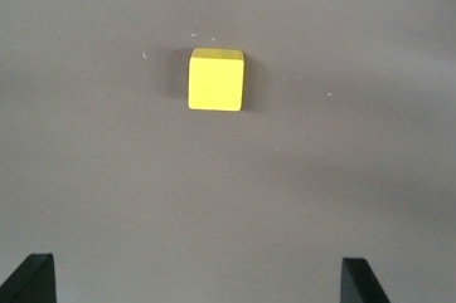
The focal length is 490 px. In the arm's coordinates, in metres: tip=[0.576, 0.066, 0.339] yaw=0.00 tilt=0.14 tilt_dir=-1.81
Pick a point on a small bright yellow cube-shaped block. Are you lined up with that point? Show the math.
Small bright yellow cube-shaped block: pixel (216, 78)
Going straight down, the gripper lands at: (230, 78)
Error right in the image ≈ -0.013 m
Error up in the image ≈ 0.000 m
Image right, in the arm's axes = (cos(yaw), sin(yaw)) = (cos(0.00), sin(0.00)) = (1.000, 0.000)
Image up, in the arm's axes = (-sin(yaw), cos(yaw)) = (0.000, 1.000)
Move = error right × image right + error up × image up = -0.013 × (1.000, 0.000) + 0.000 × (0.000, 1.000) = (-0.013, 0.000) m
Goal = tip + move = (0.576, 0.066) + (-0.013, 0.000) = (0.563, 0.066) m
Distance to move = √((-0.013)² + 0.000²) = 0.013 m
Lined up (within 0.02 m)? 0.013 < 0.02, so yes
